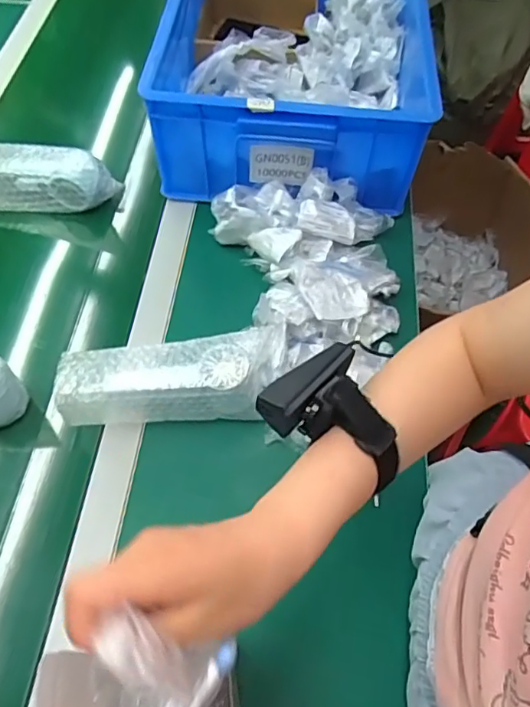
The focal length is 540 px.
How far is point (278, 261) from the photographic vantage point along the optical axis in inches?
25.29

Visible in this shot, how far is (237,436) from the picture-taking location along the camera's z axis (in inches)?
22.55

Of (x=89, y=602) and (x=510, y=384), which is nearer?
(x=89, y=602)

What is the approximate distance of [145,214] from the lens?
2.398ft

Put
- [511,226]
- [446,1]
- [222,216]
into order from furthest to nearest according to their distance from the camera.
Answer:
1. [446,1]
2. [511,226]
3. [222,216]

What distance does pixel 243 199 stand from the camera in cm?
69.4

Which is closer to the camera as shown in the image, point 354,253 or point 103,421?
point 103,421

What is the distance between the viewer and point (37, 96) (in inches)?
56.32

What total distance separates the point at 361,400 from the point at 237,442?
262 millimetres

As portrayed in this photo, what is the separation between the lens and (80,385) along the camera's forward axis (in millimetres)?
510

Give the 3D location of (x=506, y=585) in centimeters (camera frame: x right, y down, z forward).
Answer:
(14.0, 13.4, 31.8)

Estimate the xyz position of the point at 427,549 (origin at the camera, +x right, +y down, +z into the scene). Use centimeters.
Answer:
(13.4, 16.0, 45.0)

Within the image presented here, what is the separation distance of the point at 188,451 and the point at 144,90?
0.403 metres

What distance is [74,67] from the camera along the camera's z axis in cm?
138.4

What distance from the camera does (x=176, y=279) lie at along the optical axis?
78.1 cm

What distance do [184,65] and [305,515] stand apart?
0.709 m

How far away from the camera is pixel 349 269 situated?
2.063ft

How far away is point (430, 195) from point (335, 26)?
0.684 meters

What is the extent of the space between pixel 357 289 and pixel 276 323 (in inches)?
4.29

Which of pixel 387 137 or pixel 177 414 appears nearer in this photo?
pixel 177 414

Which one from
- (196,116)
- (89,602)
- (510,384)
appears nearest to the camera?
(89,602)

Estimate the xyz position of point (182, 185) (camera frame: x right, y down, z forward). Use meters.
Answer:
(-0.111, -0.227, 0.726)

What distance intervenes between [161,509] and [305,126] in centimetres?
44.3
